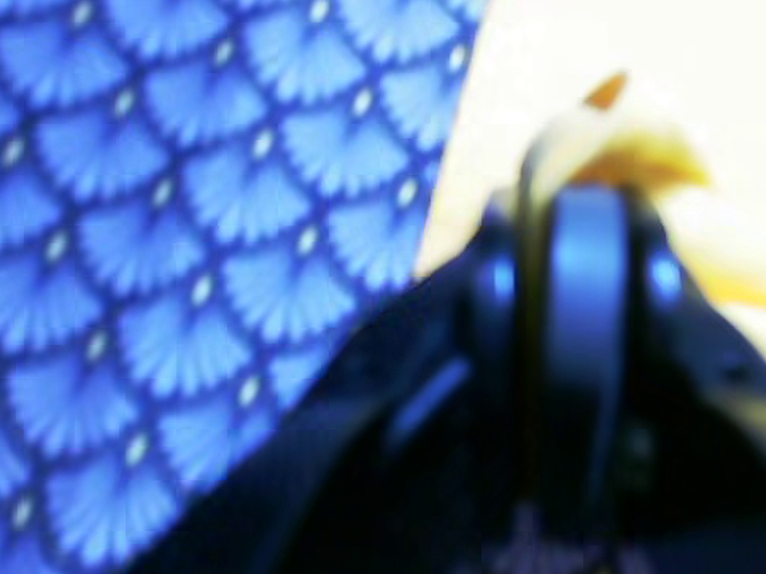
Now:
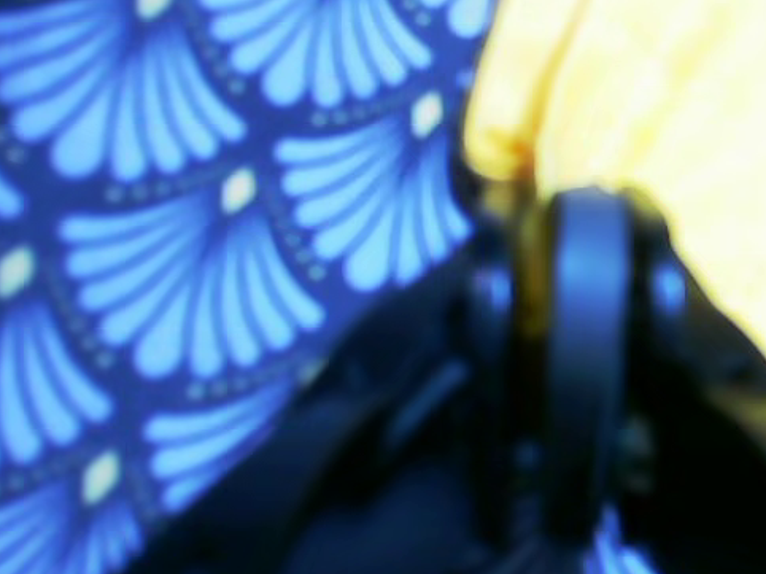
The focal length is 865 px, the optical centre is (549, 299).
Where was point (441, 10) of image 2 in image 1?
[398, 156]
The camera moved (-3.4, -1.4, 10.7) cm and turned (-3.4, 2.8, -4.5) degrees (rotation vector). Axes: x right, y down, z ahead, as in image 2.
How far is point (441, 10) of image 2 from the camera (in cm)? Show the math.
Match in image 1: (398, 156)
Lens distortion: small
Without the rotation = (398, 156) rotated by (3.4, -2.8, 4.5) degrees = (366, 88)
Disparity in y = 88 - 10 = 78 px
Pixels from centre = 88 - 299 = -211 px
Depth = (focal length × move down - pixels from centre × move ahead) / disparity = (865 × (-1.4) - (-211) × 10.7) / 78 = (-1211 - (-2257.7)) / 78 = 1046.7 / 78 = 13.4 cm
